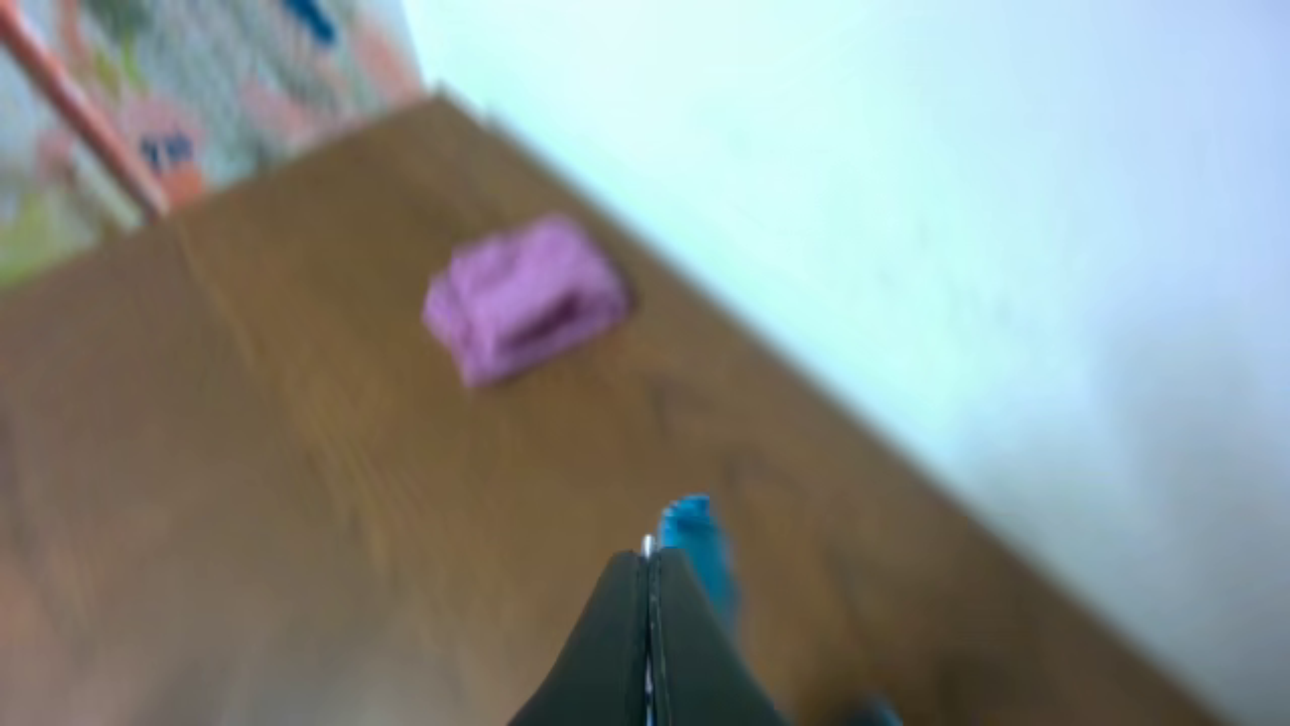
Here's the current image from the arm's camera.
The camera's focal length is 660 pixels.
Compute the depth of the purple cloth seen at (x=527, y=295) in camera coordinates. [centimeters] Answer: 55.6
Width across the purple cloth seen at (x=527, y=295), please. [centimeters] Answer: 15.9
